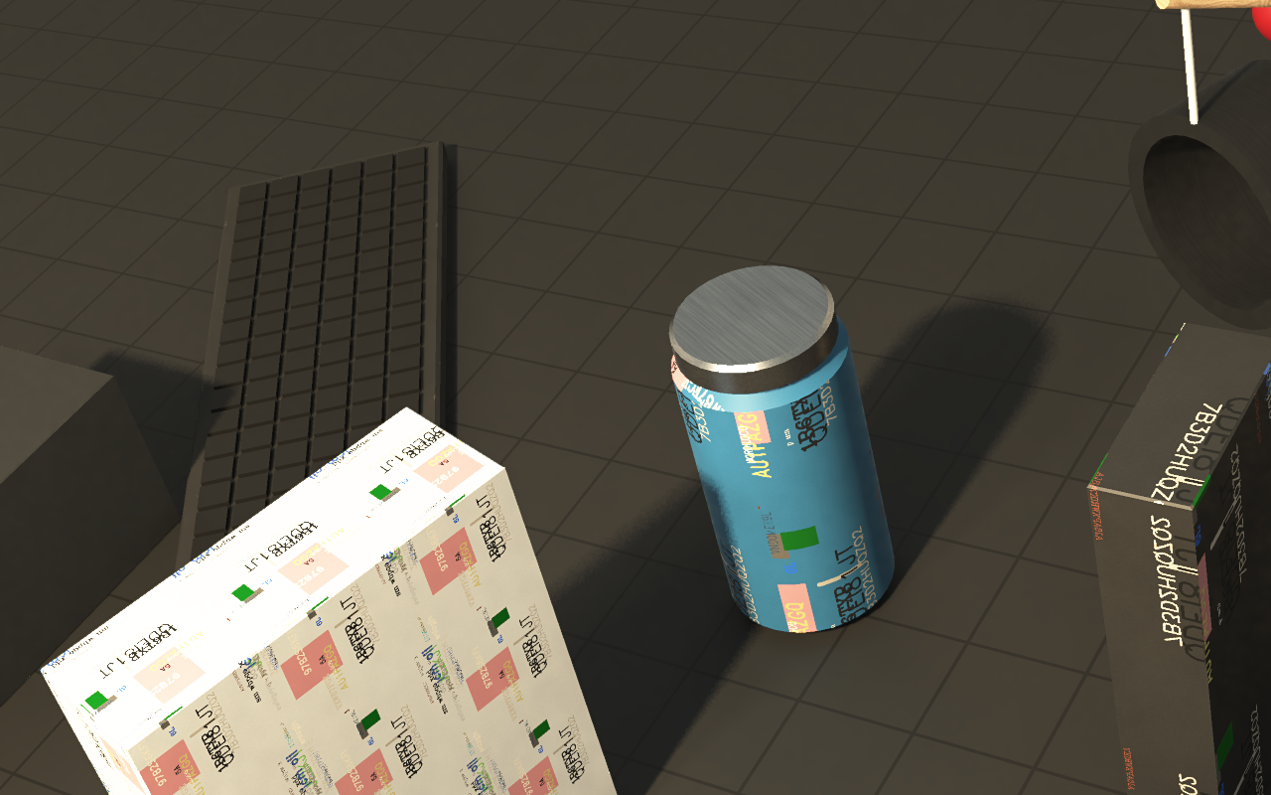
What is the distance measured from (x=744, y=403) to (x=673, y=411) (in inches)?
8.65

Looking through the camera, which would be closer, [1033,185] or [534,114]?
[1033,185]

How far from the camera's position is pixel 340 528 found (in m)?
0.804

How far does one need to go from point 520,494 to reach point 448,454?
0.924ft

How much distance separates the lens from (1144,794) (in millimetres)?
840

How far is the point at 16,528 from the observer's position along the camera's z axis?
3.456 feet

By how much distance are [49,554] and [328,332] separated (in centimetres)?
20.6

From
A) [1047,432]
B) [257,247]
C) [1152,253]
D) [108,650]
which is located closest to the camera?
[108,650]

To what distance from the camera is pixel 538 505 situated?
1.093 meters

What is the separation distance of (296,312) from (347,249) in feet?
0.181

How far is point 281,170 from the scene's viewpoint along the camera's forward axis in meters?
1.378

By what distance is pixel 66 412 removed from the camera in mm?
1070

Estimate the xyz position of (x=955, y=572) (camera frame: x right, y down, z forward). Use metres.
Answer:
(0.139, 0.076, 0.998)

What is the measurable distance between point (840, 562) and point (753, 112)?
0.421m

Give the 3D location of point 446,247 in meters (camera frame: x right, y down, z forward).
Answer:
(-0.104, -0.082, 1.271)

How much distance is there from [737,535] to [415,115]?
1.708 ft

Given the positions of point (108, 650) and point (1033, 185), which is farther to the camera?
point (1033, 185)

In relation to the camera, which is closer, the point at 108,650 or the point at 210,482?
the point at 108,650

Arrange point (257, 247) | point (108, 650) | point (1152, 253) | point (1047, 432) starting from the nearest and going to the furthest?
point (108, 650) → point (1047, 432) → point (1152, 253) → point (257, 247)

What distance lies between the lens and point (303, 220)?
1.299 metres

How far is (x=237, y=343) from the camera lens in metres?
1.220

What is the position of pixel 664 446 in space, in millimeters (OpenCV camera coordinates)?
(14, 24, 1106)

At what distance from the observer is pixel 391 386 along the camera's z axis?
1.162 m
